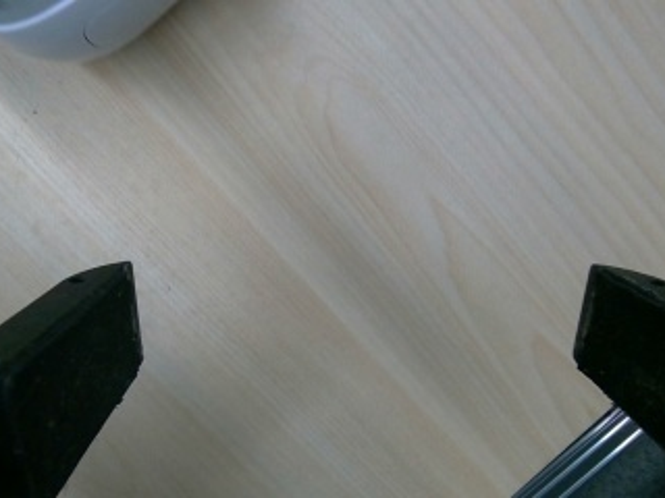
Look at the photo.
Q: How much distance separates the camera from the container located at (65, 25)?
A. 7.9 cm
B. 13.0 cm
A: B
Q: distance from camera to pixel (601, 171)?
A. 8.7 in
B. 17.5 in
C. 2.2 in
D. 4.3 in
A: A
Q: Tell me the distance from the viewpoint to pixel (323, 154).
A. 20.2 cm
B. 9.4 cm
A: A
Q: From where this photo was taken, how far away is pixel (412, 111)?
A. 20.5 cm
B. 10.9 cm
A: A
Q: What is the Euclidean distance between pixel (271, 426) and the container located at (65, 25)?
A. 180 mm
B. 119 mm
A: A
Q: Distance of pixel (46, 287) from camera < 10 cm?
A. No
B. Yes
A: A
